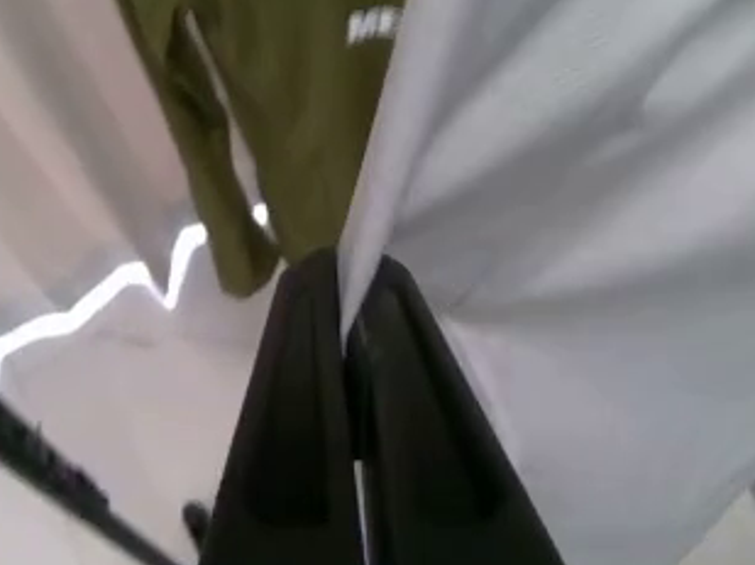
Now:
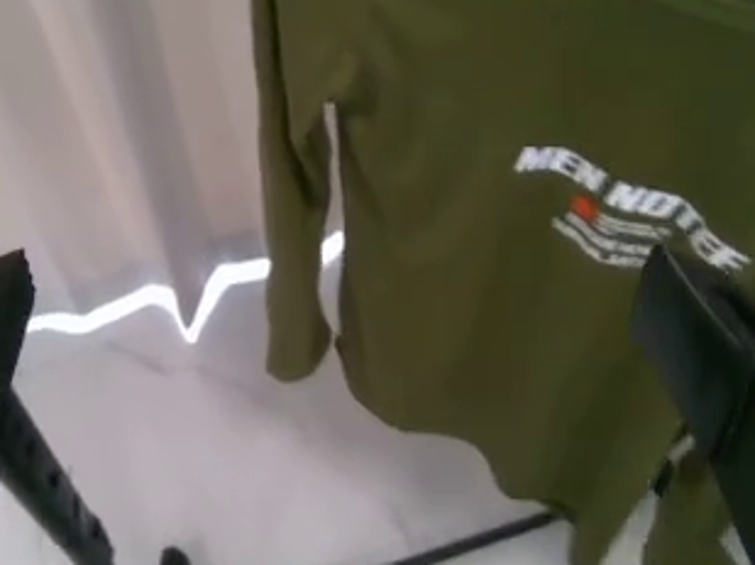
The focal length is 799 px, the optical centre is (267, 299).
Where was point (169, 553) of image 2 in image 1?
[189, 509]
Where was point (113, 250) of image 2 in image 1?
[76, 241]
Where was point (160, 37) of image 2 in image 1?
[60, 24]
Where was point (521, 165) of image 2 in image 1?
[353, 33]
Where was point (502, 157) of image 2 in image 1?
[333, 25]
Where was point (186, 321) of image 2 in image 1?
[163, 290]
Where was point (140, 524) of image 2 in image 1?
[161, 489]
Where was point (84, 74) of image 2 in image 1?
out of view
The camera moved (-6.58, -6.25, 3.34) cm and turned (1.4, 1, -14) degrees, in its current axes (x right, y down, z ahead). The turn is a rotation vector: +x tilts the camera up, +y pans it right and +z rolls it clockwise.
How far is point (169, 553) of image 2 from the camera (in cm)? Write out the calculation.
Same point in image 1: (189, 509)
Lens distortion: small
Without the rotation = (189, 509) rotated by (-1.4, -1, 14) degrees = (123, 503)
Parallax in y = 503 - 553 = -50 px
Pixels from centre = 503 - 299 = 204 px
Depth = (focal length × move down - pixels from centre × move ahead) / parallax = (799 × (-6.25) - 204 × 3.34) / (-50) = (-4993.75 - 681.36) / (-50) = -5675.11 / (-50) = 113.5 cm
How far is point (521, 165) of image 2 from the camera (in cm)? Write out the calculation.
Same point in image 1: (353, 33)
Lens distortion: small
Without the rotation = (353, 33) rotated by (-1.4, -1, 14) degrees = (397, 82)
Parallax in x = 397 - 521 = -124 px
Pixels from centre = 397 - 267 = 130 px
Depth = (focal length × move right - pixels from centre × move ahead) / parallax = (799 × (-6.58) - 130 × 3.34) / (-124) = (-5257.42 - 434.2) / (-124) = -5691.62 / (-124) = 45.9 cm
